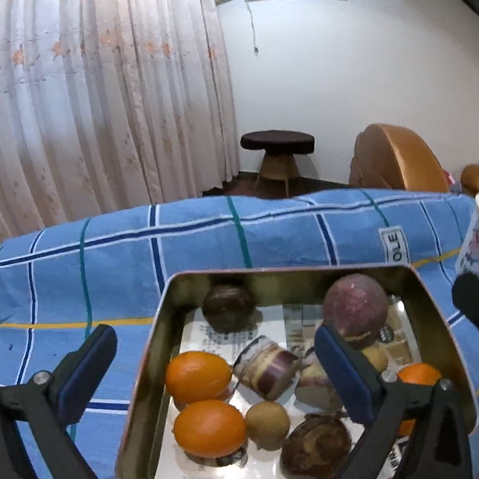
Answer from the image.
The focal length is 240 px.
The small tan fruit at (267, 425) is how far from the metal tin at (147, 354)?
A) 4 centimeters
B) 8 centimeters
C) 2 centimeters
B) 8 centimeters
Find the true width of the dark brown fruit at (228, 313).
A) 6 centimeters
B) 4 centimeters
B) 4 centimeters
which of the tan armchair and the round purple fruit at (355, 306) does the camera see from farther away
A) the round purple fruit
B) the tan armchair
B) the tan armchair
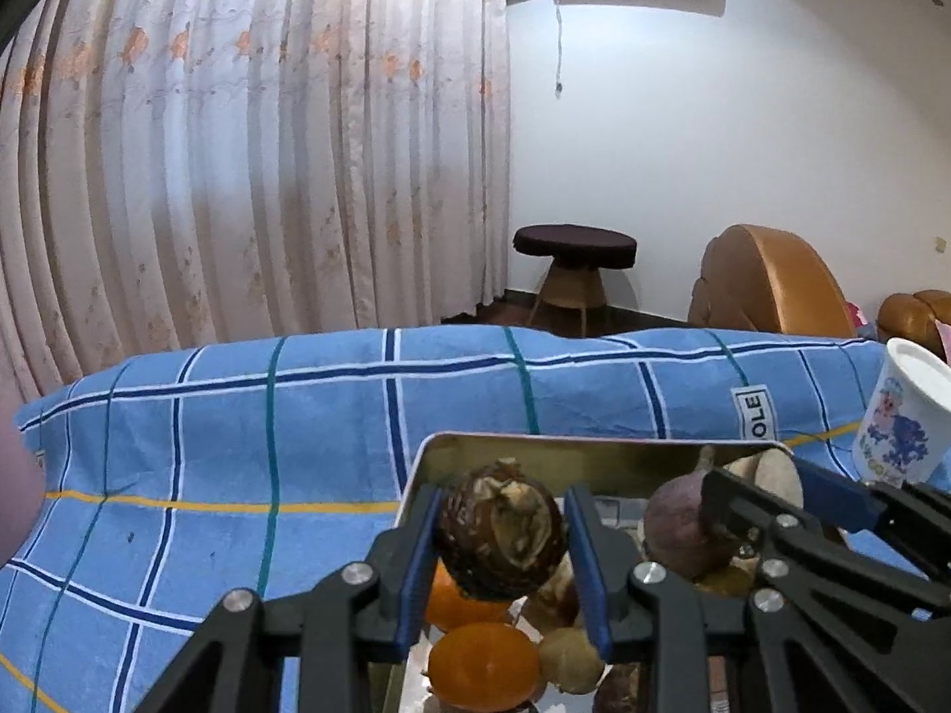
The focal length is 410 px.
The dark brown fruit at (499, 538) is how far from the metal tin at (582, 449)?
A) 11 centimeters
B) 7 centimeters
A) 11 centimeters
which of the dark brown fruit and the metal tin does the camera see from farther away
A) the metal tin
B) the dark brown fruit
A) the metal tin
